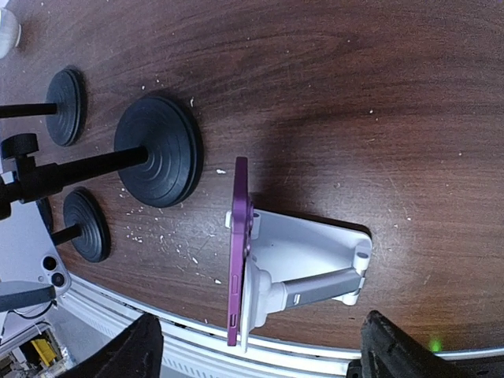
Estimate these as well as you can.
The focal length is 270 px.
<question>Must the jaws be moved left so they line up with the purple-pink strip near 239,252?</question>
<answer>Yep</answer>
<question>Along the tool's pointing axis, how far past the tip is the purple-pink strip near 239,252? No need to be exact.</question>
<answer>2 in</answer>
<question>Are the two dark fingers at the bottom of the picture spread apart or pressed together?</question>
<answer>Spread apart</answer>
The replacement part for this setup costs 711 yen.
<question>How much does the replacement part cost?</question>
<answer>711 yen</answer>
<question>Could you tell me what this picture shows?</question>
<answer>A white and grey object with a purple strip along one edge sits on a dark wooden surface, with black round discs on rods to the left and dark gripper fingers at the bottom corners.</answer>
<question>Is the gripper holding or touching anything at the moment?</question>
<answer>No, nothing</answer>
